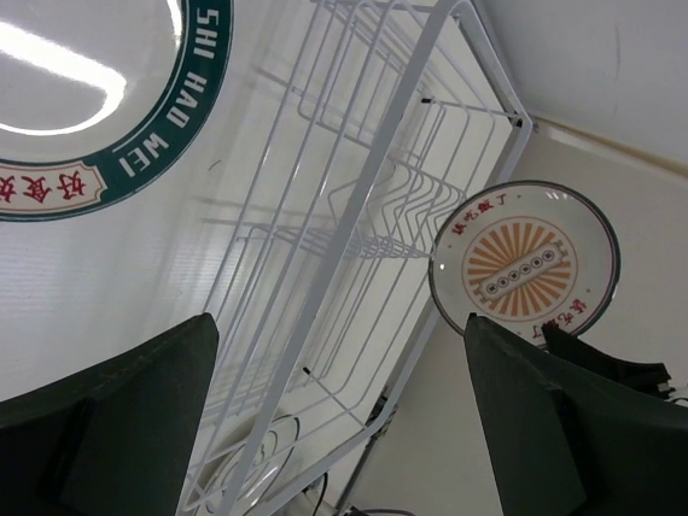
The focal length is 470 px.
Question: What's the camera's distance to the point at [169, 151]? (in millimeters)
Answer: Estimated at 272 millimetres.

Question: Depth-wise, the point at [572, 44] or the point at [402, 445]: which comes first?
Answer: It looks like the point at [572, 44] is nearer.

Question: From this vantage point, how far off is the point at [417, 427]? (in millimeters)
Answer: Around 1124 millimetres.

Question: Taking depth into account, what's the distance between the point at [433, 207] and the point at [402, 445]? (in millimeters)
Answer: roughly 673 millimetres

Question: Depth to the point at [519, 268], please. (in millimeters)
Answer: 489 millimetres from the camera.

